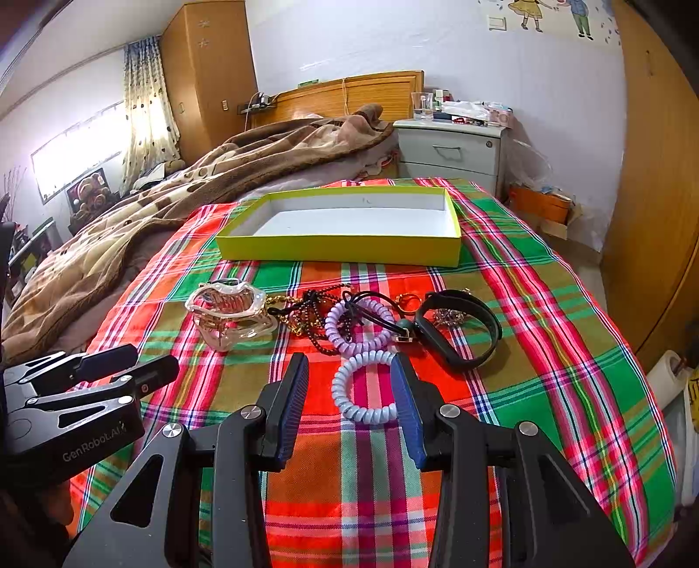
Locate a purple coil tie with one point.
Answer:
(332,326)

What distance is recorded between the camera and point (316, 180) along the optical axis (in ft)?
2.393

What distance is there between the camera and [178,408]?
161 mm

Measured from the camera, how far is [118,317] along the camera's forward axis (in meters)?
0.252

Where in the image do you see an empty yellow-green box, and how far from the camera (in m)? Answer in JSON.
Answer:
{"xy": [341, 250], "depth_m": 0.268}

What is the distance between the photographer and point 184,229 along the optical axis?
1.479ft

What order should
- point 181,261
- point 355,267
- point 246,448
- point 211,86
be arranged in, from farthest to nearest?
point 211,86 > point 181,261 > point 355,267 > point 246,448

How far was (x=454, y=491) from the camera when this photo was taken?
0.047 metres

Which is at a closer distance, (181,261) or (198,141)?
(181,261)

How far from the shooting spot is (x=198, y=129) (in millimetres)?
1617

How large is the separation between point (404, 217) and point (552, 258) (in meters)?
0.200

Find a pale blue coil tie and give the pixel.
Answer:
[371, 415]

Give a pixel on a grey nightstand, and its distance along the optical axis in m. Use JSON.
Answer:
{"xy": [450, 149], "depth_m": 0.804}

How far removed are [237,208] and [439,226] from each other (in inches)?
13.86

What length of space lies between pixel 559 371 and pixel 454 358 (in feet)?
0.291

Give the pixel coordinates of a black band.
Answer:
(481, 358)

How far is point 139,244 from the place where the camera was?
0.478m

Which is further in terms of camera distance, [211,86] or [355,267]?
[211,86]

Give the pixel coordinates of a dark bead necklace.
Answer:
(315, 306)

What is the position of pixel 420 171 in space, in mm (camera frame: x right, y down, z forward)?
(280, -467, 926)

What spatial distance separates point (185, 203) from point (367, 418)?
681 millimetres

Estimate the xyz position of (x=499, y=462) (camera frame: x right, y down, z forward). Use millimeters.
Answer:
(47, 53, 61)

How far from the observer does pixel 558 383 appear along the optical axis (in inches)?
5.42
